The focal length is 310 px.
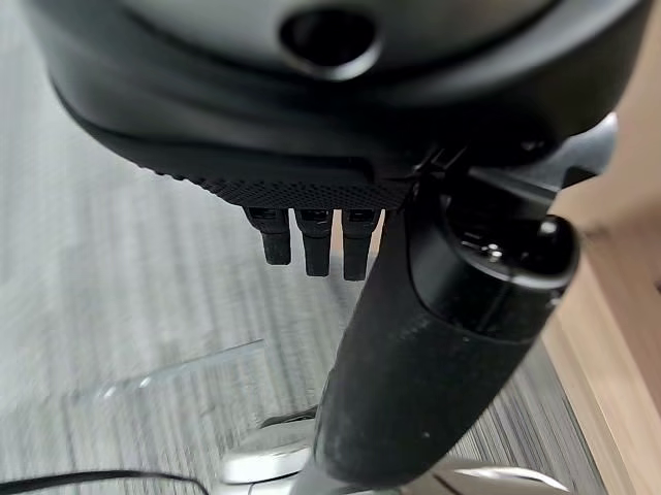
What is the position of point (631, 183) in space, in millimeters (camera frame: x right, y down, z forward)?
(237, -63, 258)

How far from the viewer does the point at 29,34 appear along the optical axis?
424mm

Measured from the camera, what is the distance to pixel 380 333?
72mm

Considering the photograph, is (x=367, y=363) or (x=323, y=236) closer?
(x=367, y=363)

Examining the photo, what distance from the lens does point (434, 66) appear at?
0.044 meters

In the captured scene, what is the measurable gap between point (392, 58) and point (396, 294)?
0.043 meters

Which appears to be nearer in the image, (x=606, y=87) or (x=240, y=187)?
(x=606, y=87)

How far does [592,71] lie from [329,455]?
0.107m

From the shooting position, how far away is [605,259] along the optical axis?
339 mm

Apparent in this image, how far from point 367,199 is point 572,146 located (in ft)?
0.134

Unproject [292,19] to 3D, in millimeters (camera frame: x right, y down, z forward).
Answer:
(-7, -31, 40)

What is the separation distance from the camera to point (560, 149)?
2.17 inches

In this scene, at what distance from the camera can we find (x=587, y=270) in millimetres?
339

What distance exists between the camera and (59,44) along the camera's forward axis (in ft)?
0.143

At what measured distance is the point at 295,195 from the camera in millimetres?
77

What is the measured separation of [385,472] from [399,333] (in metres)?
0.047

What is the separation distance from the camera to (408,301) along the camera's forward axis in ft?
0.210

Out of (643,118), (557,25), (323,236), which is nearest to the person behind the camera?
(557,25)

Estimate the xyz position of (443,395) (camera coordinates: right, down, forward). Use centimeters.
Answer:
(2.2, 3.0, 6.9)

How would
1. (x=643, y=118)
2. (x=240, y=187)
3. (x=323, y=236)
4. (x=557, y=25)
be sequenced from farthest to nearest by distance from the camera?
(x=643, y=118) → (x=323, y=236) → (x=240, y=187) → (x=557, y=25)

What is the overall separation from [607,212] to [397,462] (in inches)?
13.16

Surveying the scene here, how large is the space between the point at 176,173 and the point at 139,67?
25 millimetres

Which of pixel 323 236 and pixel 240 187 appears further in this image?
pixel 323 236
